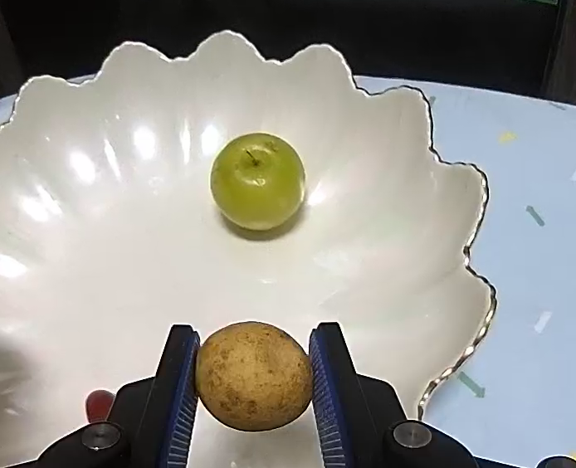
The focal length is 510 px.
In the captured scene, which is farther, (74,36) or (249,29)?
(74,36)

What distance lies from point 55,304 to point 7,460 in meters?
0.091

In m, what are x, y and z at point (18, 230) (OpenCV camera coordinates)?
(-0.154, -0.001, 0.265)

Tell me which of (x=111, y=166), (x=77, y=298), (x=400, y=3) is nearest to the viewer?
(x=77, y=298)

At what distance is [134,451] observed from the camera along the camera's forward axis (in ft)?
0.243

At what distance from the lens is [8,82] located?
0.558 meters

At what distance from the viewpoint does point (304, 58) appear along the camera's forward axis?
0.274 m

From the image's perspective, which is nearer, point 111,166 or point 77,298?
point 77,298

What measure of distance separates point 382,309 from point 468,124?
171mm

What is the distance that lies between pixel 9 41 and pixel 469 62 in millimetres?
512

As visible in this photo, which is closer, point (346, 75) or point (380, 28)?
point (346, 75)

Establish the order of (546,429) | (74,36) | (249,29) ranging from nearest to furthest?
(546,429), (249,29), (74,36)

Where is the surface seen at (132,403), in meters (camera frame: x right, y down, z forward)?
(-0.028, 0.031, 0.087)

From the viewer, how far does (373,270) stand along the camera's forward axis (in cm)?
23.9

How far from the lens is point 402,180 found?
24.1 centimetres

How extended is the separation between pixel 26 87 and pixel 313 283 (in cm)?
20.2

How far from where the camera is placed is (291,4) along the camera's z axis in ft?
1.413

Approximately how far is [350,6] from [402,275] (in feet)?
0.959

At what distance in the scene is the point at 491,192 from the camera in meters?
0.286

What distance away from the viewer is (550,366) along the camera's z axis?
0.211 metres

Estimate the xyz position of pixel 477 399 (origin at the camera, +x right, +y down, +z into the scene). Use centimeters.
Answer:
(8.4, 7.3, 20.7)

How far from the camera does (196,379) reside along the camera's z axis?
108mm

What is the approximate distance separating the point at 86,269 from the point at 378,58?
32.9 cm
